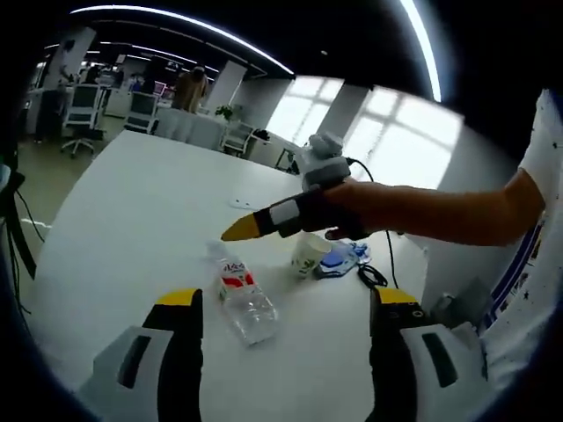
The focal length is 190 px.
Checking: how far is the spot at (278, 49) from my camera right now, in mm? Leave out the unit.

3209

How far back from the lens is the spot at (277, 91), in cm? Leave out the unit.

438.0

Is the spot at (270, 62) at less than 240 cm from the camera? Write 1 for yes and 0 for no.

0

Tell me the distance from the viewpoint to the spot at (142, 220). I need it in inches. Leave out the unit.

11.0

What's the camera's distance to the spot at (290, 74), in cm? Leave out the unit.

395.9

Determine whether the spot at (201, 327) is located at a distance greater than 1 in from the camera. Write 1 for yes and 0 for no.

1

